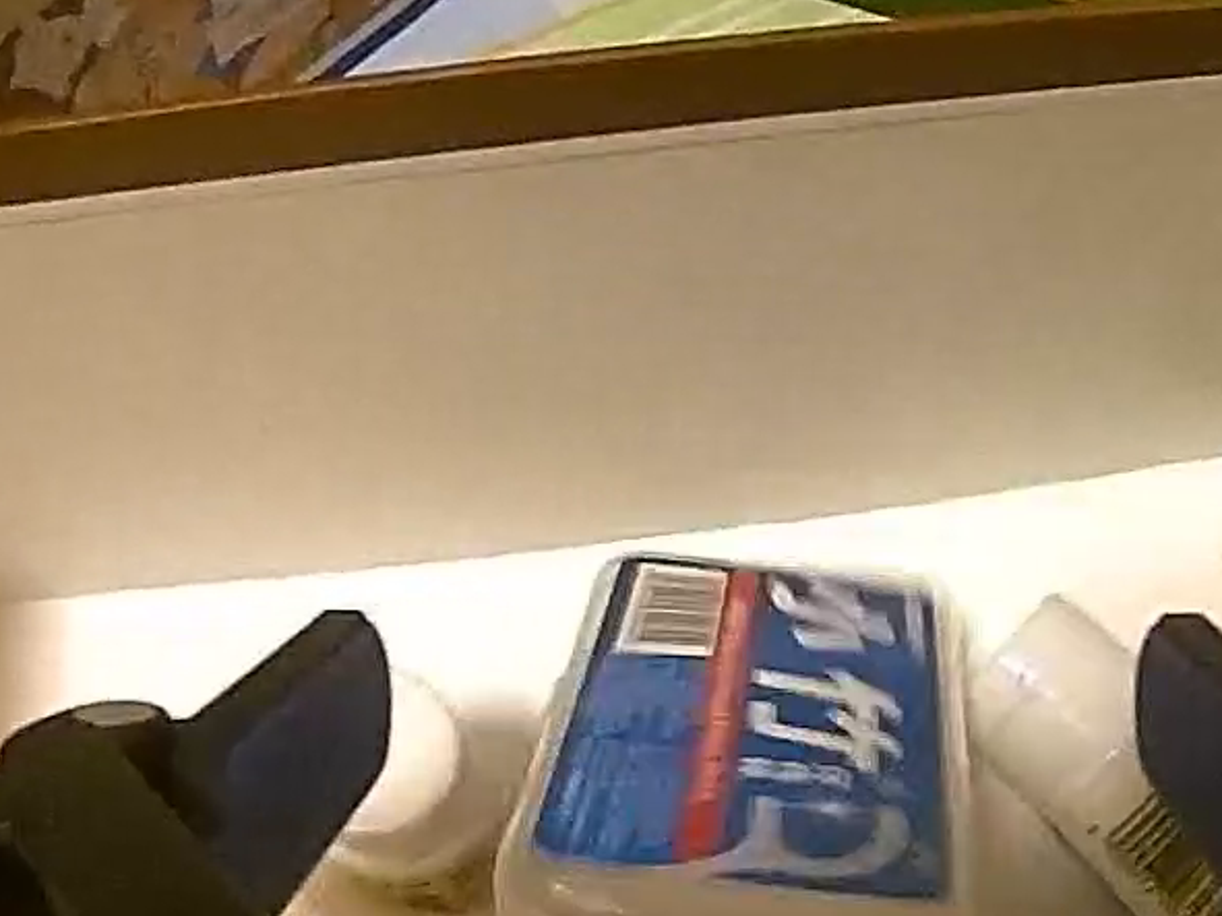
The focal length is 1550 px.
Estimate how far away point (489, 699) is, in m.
0.246
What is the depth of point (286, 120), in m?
0.174
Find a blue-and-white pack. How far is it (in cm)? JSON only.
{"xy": [753, 720], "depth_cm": 13.6}
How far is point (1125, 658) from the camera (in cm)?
23.0
